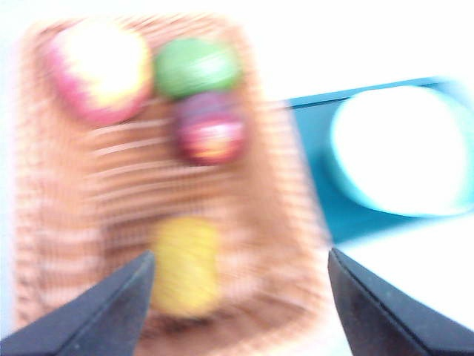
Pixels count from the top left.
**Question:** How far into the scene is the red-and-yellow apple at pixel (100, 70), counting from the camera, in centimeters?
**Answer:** Approximately 24.9 centimeters.

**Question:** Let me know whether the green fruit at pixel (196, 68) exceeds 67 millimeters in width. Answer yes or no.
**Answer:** no

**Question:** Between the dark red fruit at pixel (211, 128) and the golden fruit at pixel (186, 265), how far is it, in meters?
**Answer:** My estimate is 0.103 meters.

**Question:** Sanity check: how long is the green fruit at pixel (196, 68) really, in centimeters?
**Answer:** Roughly 7.0 centimeters at its longest.

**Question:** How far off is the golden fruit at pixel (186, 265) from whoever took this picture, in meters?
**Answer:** The golden fruit at pixel (186, 265) sits about 0.228 meters away.

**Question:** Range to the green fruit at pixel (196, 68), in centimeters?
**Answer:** 27.8 centimeters or so.

